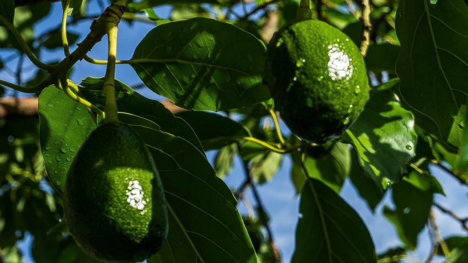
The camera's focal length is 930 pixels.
The image puts the green avocado seen at 115,197 at a depth of five hundred eighty-seven millimetres.
The distance from the camera to the green stem seen at 110,78 is six hundred forty-two millimetres.
The camera sees the leaf seen at 430,33 at a depth of seven hundred twenty millimetres.
Measured from the camera, the spot at pixel 281,54 is six hundred nine millimetres away.
From the lens, the spot at pixel 114,251 is about five hundred ninety-three millimetres away.
The green stem seen at 110,78 lies at a distance from the green avocado seen at 115,197 of about ninety-five millimetres.
In this image, the depth of the spot at pixel 97,175 is roughly five hundred ninety-five millimetres.
Relative to the camera, the spot at pixel 187,253 sits at a depth of seven hundred twenty-four millimetres.
